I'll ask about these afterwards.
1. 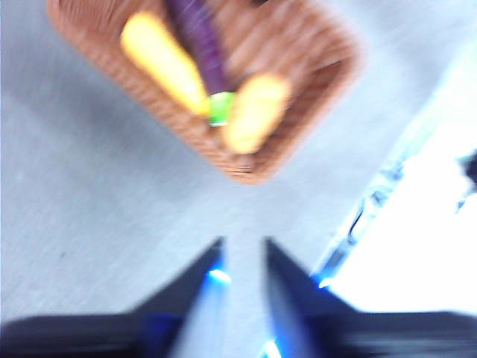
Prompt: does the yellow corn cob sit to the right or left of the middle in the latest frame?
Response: left

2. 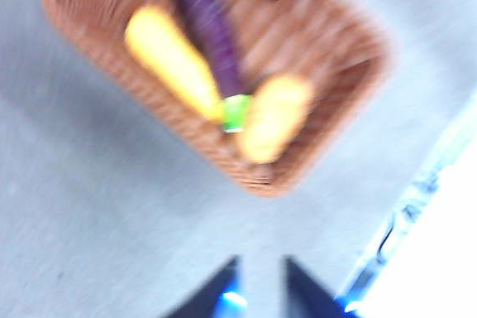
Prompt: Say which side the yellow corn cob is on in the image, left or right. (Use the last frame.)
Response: left

